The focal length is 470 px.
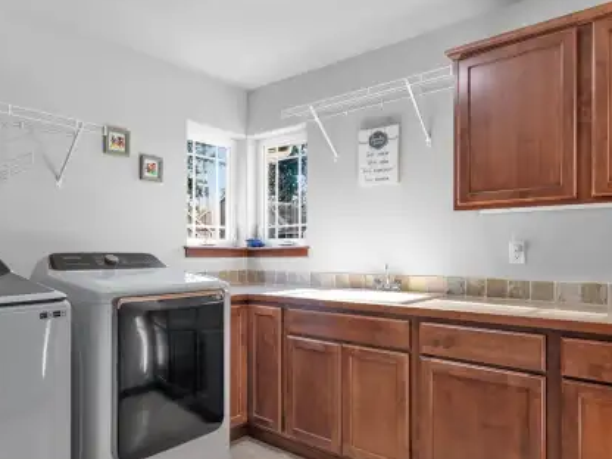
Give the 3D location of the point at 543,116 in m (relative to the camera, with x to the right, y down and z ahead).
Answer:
(1.02, -0.48, 2.15)

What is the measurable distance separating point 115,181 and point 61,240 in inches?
19.4

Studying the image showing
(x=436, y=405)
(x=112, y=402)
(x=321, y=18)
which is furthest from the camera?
(x=321, y=18)

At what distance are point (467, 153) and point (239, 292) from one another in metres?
1.52

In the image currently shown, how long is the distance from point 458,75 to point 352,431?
72.6 inches

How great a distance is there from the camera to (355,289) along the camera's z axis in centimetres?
304

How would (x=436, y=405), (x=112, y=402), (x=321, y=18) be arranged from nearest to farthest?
(x=112, y=402) < (x=436, y=405) < (x=321, y=18)

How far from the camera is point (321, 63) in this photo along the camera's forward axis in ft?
10.7

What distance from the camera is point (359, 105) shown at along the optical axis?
3153mm

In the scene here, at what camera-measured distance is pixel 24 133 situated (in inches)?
91.4

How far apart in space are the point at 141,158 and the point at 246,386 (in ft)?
5.12

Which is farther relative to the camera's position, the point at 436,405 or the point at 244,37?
the point at 244,37

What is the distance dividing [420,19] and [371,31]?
27cm

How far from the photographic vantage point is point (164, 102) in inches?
121

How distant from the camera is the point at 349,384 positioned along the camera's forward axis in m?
2.39

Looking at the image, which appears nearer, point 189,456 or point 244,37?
point 189,456

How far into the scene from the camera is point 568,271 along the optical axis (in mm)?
2378

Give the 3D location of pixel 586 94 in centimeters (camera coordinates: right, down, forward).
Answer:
(114, -54, 206)

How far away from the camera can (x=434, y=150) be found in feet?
9.22

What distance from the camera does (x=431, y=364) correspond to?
83.5 inches

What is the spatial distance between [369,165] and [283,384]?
1.46 metres

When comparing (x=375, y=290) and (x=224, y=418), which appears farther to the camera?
(x=375, y=290)

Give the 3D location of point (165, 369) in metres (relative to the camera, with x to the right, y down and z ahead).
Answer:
(-0.62, 0.62, 2.00)
